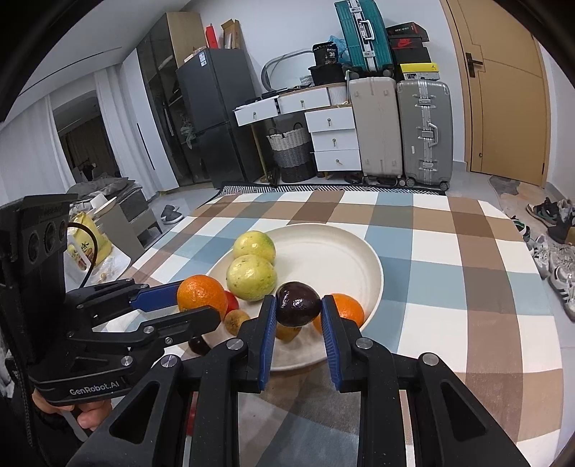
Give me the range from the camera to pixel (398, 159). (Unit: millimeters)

1555 mm

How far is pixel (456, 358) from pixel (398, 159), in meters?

1.752 m

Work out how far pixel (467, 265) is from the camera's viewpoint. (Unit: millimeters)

242 mm

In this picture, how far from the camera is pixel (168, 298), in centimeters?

14.2 cm

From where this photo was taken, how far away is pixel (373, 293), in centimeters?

23.5 cm

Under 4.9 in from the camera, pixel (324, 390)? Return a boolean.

false

